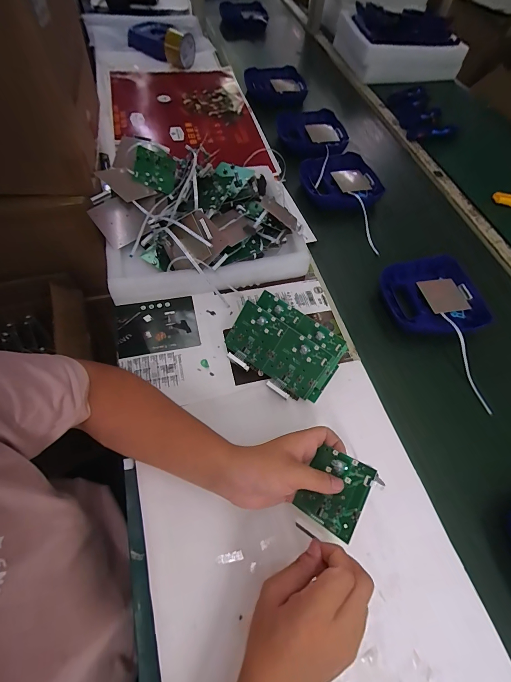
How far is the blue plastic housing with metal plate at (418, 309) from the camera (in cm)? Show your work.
Opposite edges: (381, 297), (482, 297)
Real size ≈ 18.9 cm
Size in the image = 482 - 381 = 101 px
Focal length ≈ 310 px
Distance from the camera = focal length · real size / size in the image = 310 · 18.9 / 101 = 58.0 cm
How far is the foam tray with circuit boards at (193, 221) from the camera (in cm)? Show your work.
Opposite edges: (91, 220), (299, 221)
Real size ≈ 39.3 cm
Size in the image = √((299 - 91)² + (221 - 220)²) = 208 px
Distance from the camera = focal length · real size / size in the image = 310 · 39.3 / 208 = 58.6 cm
